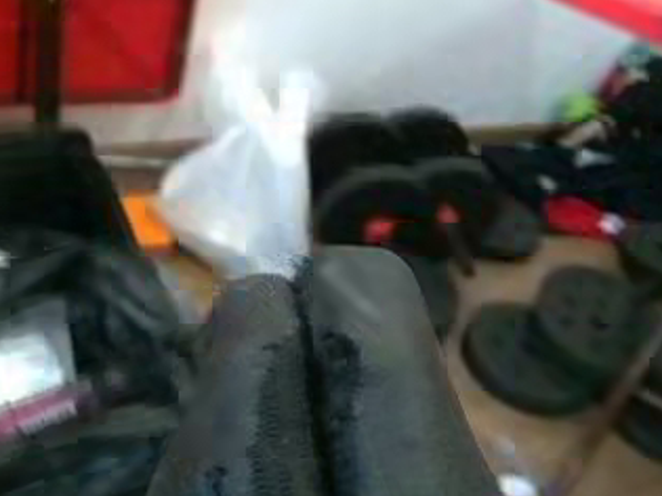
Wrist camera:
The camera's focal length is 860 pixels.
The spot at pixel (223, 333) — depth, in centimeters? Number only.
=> 8.6
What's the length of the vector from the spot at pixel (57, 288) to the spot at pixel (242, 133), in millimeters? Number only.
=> 429
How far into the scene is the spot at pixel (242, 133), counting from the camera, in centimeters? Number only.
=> 130.5
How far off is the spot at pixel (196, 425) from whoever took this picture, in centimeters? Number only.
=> 7.4
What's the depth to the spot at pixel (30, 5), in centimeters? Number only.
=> 112.8
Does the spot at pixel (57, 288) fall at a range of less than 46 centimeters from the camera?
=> No
